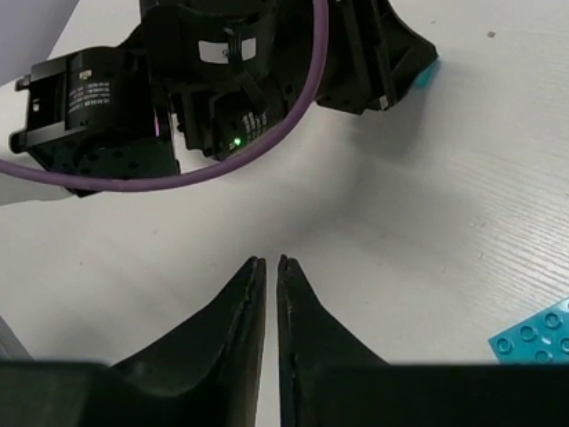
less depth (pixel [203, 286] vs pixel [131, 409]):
Pixel [131, 409].
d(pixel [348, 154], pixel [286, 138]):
7.4cm.
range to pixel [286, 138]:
51.4cm.
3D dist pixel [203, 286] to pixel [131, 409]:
48.0cm.
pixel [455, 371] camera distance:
3.4cm.
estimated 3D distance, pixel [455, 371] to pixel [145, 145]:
29.3cm.
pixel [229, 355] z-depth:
8.2cm.
